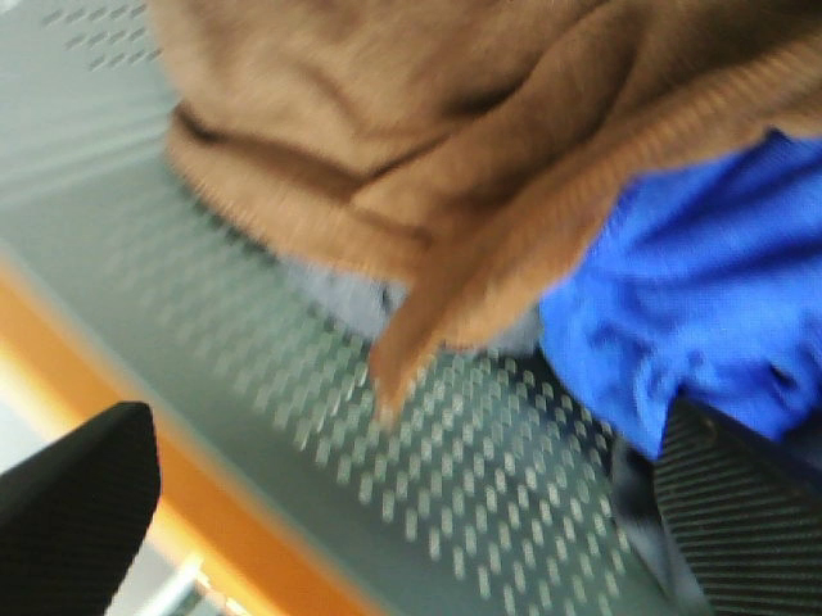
Projected onto the approach axis, the distance from the fingertips to the bright blue cloth at <694, 308> comes to 3.6 inches.
The left/right displacement of the bright blue cloth at <694, 308> relative to the tool tip is 3.8 inches right.
